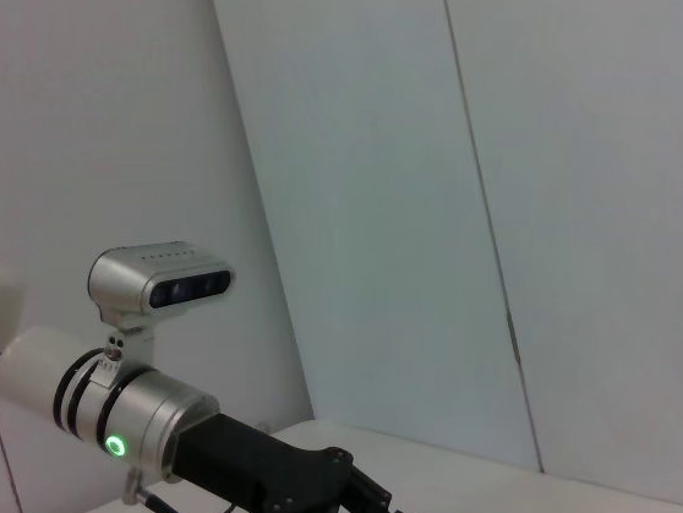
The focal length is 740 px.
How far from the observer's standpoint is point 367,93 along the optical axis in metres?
0.776

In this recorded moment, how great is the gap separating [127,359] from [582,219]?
14.22 inches

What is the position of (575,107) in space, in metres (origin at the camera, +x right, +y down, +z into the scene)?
(0.182, -0.116, 0.575)

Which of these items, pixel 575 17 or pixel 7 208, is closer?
pixel 575 17

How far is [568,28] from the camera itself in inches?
22.29

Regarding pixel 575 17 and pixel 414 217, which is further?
pixel 414 217

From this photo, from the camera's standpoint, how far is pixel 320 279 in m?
0.926

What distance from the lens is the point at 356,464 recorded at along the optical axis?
0.806 metres

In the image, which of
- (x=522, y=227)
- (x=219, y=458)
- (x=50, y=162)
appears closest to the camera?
(x=219, y=458)

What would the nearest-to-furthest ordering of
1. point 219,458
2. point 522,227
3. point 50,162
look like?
point 219,458 → point 522,227 → point 50,162

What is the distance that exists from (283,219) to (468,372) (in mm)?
342

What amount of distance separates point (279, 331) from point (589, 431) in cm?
48.3

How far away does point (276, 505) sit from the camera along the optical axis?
0.408m

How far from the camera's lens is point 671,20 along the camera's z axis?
50.1 centimetres

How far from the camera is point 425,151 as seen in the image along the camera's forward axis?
72.5cm

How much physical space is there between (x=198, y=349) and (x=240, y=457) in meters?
0.541

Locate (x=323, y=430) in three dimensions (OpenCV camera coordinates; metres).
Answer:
(-0.023, 0.222, 0.942)

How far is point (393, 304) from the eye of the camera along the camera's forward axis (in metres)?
0.817

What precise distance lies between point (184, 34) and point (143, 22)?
5.3 cm

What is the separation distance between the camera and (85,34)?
890mm

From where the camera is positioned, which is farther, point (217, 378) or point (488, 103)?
point (217, 378)

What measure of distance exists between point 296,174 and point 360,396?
284mm

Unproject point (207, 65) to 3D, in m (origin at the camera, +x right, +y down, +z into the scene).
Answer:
(-0.174, -0.248, 0.980)
